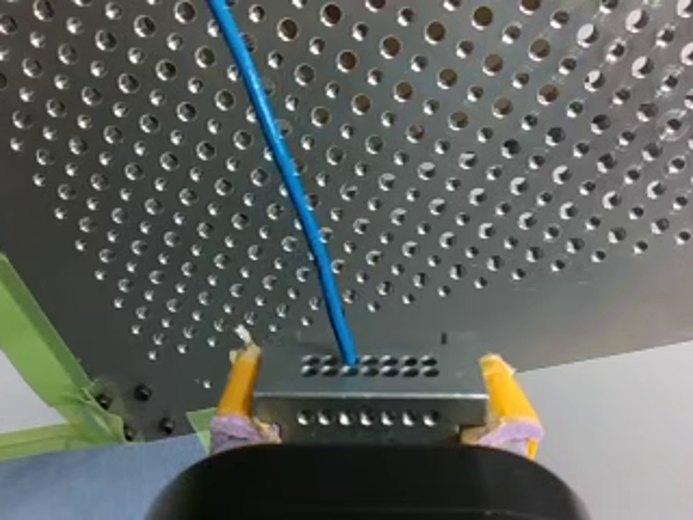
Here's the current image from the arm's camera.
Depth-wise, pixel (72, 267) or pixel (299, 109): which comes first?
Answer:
It's pixel (299, 109).
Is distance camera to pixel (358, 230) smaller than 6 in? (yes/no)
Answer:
No
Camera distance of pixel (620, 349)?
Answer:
Somewhere near 14.2 in.
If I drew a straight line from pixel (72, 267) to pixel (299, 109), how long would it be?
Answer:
Straight line: 6.4 in.
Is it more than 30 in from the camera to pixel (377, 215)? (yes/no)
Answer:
No
